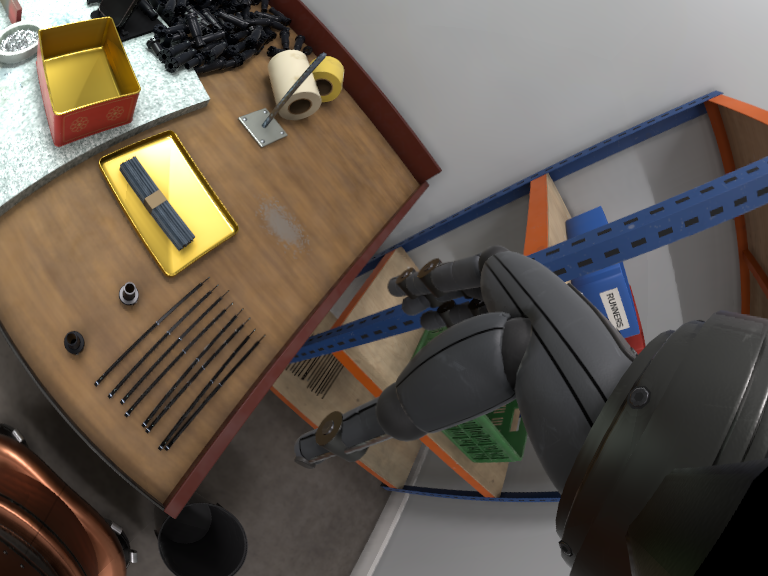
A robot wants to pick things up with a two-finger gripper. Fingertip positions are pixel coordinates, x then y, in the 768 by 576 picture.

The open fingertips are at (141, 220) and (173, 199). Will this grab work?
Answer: Yes

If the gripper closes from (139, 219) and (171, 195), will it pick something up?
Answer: Yes

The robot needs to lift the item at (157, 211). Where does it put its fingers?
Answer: [[139, 213], [168, 195]]

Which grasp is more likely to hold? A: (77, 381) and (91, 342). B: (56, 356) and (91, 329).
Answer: B

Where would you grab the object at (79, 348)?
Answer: [[64, 329], [86, 360]]

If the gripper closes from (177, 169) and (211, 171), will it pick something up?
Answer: Yes

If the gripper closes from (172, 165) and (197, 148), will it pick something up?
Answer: Yes

